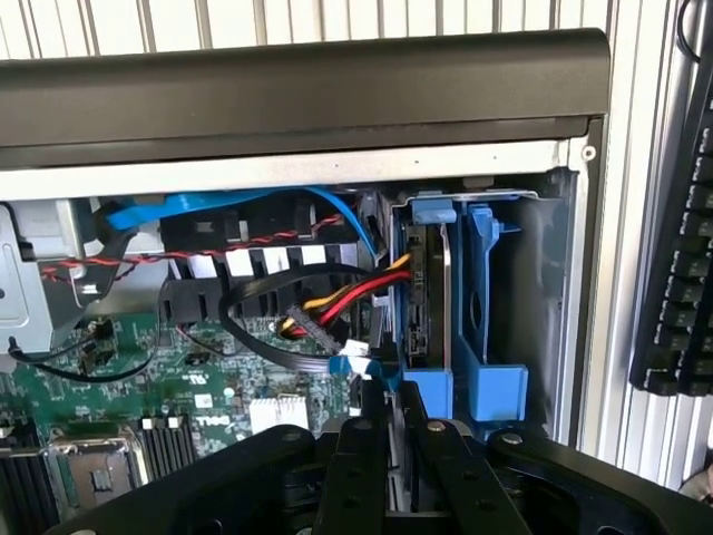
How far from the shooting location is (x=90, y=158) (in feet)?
0.517

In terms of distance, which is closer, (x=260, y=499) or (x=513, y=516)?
(x=513, y=516)

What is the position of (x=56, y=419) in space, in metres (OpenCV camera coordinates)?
(-0.247, 0.121, 0.357)

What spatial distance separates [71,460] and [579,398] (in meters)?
0.390

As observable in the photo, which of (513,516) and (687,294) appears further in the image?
(687,294)

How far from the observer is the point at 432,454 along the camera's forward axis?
9.5 cm

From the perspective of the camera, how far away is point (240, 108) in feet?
0.497

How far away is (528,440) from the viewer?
103mm

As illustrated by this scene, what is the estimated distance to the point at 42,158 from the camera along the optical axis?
0.157 metres

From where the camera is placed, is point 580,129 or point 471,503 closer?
point 471,503

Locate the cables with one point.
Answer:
(335, 302)

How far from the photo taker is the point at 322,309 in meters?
0.158

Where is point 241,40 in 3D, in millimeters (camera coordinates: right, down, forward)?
(-81, -163, 307)

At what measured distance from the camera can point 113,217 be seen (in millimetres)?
185

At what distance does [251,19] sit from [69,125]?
19.7 cm

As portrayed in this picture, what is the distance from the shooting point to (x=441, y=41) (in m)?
0.152

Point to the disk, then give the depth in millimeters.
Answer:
(436, 294), 190 millimeters

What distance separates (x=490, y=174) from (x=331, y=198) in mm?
81

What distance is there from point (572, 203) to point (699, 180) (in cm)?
21.2
